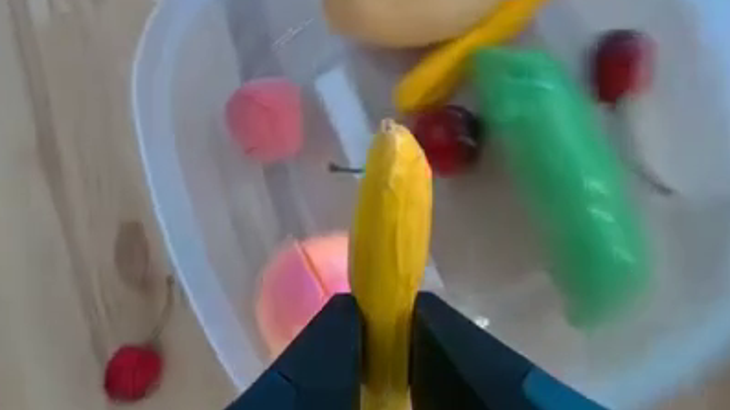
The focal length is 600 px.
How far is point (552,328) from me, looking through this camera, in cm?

21.7 cm

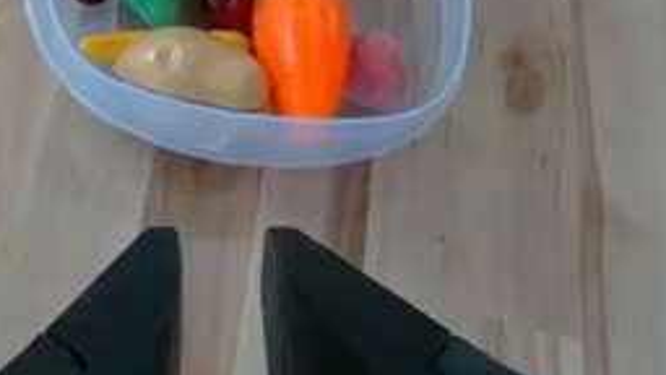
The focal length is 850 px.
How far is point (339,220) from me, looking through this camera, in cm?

33.7 cm

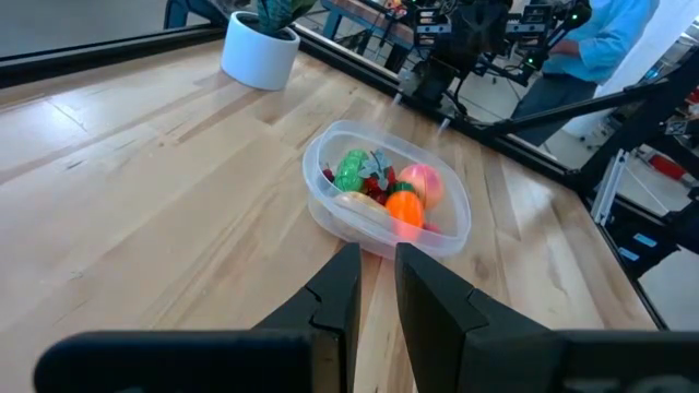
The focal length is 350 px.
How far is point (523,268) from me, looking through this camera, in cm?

41.0 cm

